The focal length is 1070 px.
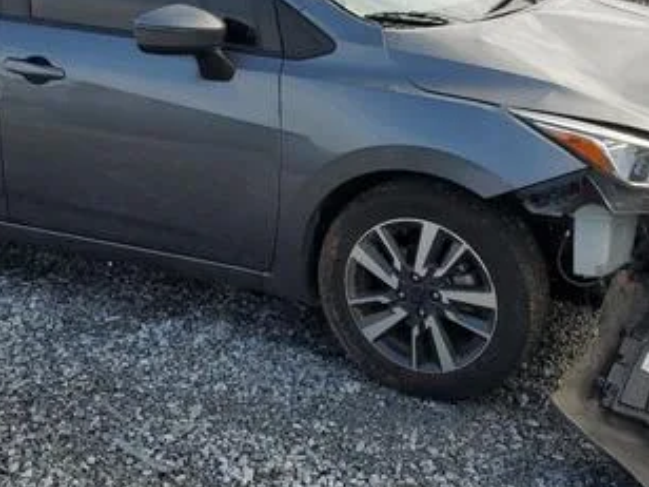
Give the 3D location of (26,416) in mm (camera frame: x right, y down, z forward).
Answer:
(-1009, 584, 3614)

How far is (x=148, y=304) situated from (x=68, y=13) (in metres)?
1.22

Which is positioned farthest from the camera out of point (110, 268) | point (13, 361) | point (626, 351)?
point (110, 268)

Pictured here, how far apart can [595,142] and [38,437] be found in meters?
1.99

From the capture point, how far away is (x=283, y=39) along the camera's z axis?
3.65 metres

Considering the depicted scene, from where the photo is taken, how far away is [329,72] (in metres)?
3.58

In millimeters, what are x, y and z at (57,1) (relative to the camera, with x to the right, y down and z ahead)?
(-1036, -941, 4050)

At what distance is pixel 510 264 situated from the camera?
11.1 feet

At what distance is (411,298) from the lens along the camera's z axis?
3.57 metres

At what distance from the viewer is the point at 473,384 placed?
141 inches

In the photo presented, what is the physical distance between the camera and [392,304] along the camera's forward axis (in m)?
3.62

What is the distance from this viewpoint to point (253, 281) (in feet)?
12.8

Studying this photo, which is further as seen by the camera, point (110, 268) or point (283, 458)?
point (110, 268)

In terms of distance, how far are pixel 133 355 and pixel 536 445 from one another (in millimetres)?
1490

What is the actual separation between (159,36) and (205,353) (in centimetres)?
120

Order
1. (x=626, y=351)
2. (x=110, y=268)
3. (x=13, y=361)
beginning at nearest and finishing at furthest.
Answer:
1. (x=626, y=351)
2. (x=13, y=361)
3. (x=110, y=268)

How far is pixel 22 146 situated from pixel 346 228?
1402 millimetres

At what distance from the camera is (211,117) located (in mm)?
3731

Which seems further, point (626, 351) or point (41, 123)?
point (41, 123)

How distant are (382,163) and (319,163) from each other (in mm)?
234

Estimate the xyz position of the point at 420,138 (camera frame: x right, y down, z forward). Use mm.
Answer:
(301, -334, 3396)

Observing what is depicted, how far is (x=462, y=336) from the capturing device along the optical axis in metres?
3.58

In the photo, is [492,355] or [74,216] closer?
[492,355]
